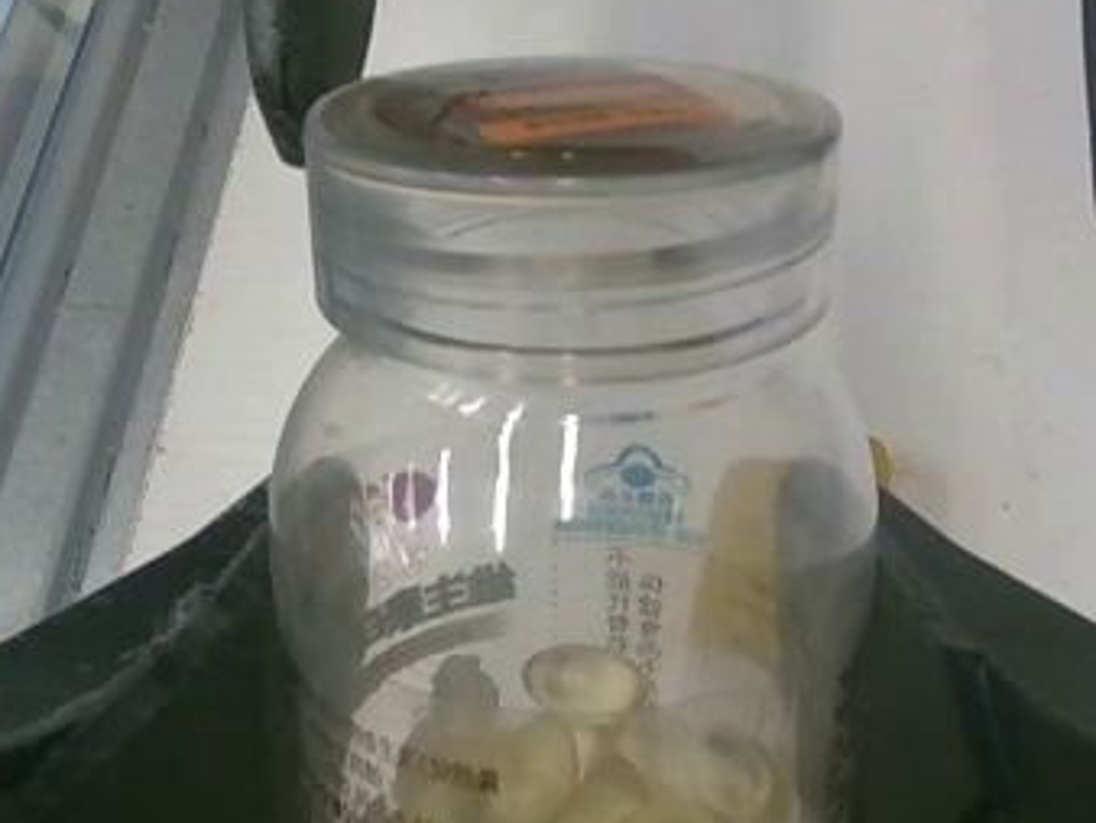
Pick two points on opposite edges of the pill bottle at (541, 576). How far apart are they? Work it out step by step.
Real size ≈ 4.8 cm
Endpoints: (274, 576), (867, 576)
Size in the image = 867 - 274 = 593 px
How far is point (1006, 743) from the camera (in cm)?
7.5
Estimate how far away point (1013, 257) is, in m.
0.367
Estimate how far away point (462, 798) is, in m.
0.091
